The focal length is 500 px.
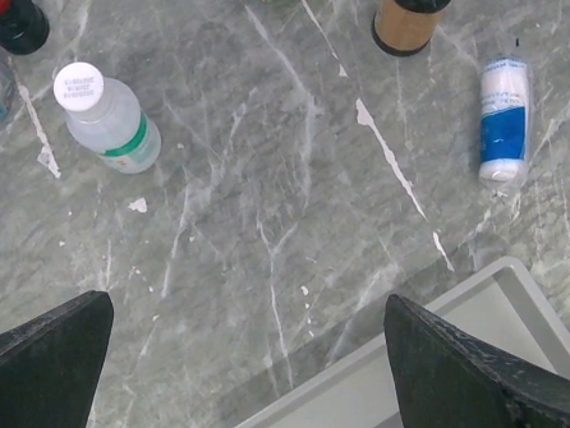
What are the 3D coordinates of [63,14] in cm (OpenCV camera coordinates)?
(-17.2, -15.5, 38.9)

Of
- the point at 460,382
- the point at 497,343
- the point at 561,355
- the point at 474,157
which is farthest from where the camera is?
the point at 474,157

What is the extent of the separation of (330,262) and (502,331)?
13.0cm

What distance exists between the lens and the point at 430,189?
0.368 m

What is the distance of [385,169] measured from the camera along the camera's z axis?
0.370 m

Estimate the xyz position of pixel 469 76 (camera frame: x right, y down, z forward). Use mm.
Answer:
(137, -102, 383)

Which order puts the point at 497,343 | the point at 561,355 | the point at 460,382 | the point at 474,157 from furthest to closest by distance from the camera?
the point at 474,157 > the point at 497,343 > the point at 561,355 > the point at 460,382

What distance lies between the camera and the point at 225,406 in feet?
1.123

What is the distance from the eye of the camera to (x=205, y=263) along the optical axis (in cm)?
35.8

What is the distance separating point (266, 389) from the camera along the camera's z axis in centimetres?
34.4

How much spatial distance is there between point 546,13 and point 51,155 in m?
0.387

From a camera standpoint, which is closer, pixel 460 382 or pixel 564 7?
pixel 460 382

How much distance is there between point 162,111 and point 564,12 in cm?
31.1

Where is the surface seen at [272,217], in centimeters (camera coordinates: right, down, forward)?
(-0.9, 0.3, 36.4)

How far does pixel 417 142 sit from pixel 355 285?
0.114 metres

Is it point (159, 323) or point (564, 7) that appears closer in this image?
point (159, 323)

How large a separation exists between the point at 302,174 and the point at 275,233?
47 mm

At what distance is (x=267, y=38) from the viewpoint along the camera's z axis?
15.22 inches

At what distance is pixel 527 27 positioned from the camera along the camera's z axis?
389mm

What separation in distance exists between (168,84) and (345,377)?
0.824ft

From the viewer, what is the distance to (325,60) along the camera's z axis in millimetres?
384

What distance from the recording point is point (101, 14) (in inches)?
15.34

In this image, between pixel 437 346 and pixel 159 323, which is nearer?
pixel 437 346
